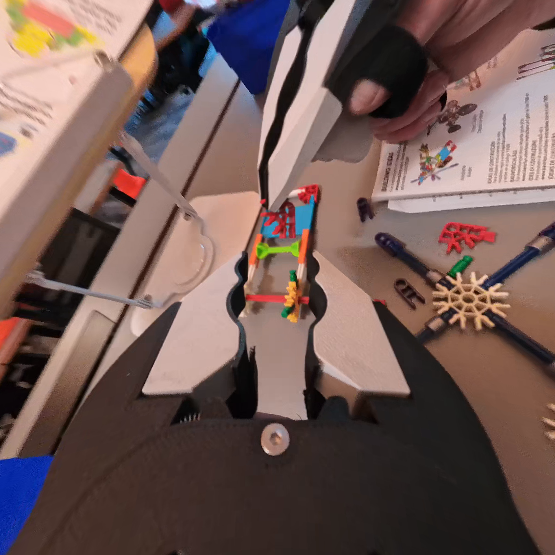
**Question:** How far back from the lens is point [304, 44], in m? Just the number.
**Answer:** 0.126

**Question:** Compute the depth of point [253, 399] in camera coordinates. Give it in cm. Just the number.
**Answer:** 20.3

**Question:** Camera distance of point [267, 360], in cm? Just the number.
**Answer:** 21.2

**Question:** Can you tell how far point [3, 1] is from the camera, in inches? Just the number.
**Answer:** 6.9

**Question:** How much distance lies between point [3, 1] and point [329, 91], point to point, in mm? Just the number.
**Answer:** 272

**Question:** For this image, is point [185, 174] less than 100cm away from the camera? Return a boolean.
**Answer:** True

